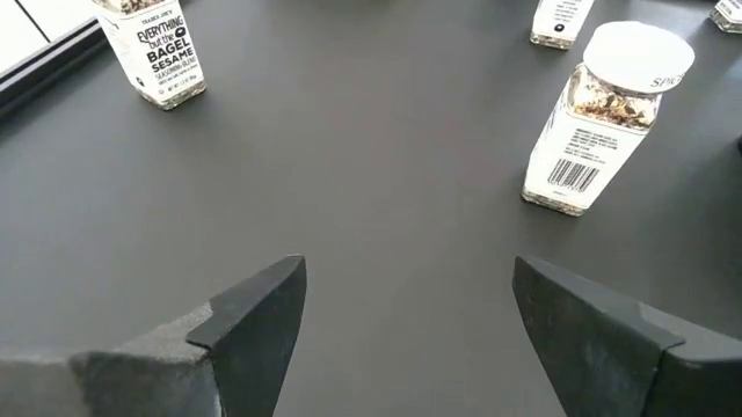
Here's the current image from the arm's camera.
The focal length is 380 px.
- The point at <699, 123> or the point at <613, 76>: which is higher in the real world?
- The point at <613, 76> is higher.
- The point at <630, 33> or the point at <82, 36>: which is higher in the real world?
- The point at <630, 33> is higher.
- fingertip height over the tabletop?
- The tips are 3.7 inches up.
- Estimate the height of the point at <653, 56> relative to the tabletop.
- It's 4.1 inches up.
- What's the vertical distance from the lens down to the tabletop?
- The camera is at 7.6 inches.
